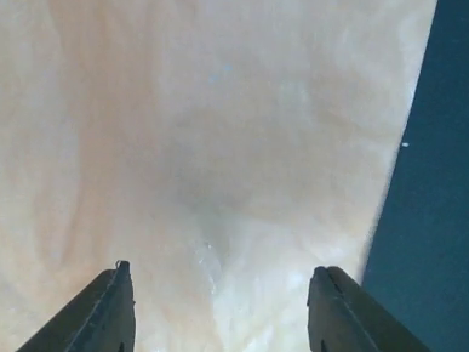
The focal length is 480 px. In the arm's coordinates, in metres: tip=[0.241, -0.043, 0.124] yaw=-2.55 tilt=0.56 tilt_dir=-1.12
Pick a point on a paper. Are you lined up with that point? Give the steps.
Paper: at (138, 50)
Where the gripper would land: (198, 231)
Gap right in the image: about -0.027 m
Gap up in the image: about 0.082 m
Image right, in the arm's axes = (cos(yaw), sin(yaw)) = (cos(-2.55), sin(-2.55)) = (-0.830, -0.558)
Image up, in the arm's axes = (-sin(yaw), cos(yaw)) = (0.558, -0.830)
Move = gap right * image right + gap up * image up = -0.027 * (-0.830, -0.558) + 0.082 * (0.558, -0.830) = (0.068, -0.053) m
New position = tip + move = (0.241, -0.043) + (0.068, -0.053) = (0.309, -0.096) m
Length of the move = sqrt(0.068^2 + (-0.053)^2) = 0.086 m
Lined up (within 0.02 m)? 0.086 >= 0.02, so no
